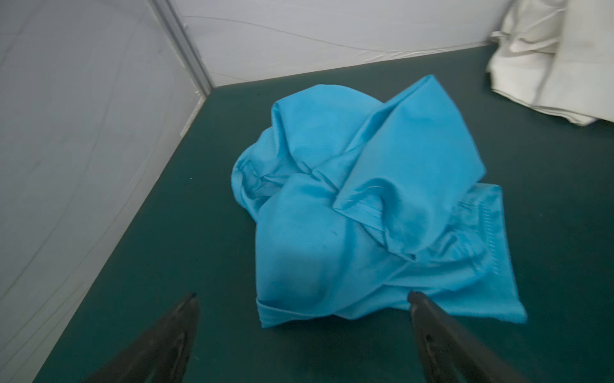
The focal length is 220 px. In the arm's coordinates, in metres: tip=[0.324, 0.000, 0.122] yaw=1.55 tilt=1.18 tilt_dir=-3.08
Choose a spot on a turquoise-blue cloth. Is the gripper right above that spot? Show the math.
Turquoise-blue cloth: pixel (378, 218)
Spot straight below the gripper: (329, 344)
Gap right in the image ≈ 0.055 m
Gap up in the image ≈ 0.082 m
Image right, in the arm's axes = (cos(yaw), sin(yaw)) = (cos(1.55), sin(1.55)) = (0.021, 1.000)
Image up, in the arm's axes = (-sin(yaw), cos(yaw)) = (-1.000, 0.021)
Move = gap right × image right + gap up × image up = 0.055 × (0.021, 1.000) + 0.082 × (-1.000, 0.021) = (-0.081, 0.057) m
Goal = tip + move = (0.324, 0.000) + (-0.081, 0.057) = (0.243, 0.057) m
Length of the move = √((-0.081)² + 0.057²) = 0.099 m
Lined up (within 0.02 m)? 0.099 ≥ 0.02, so no
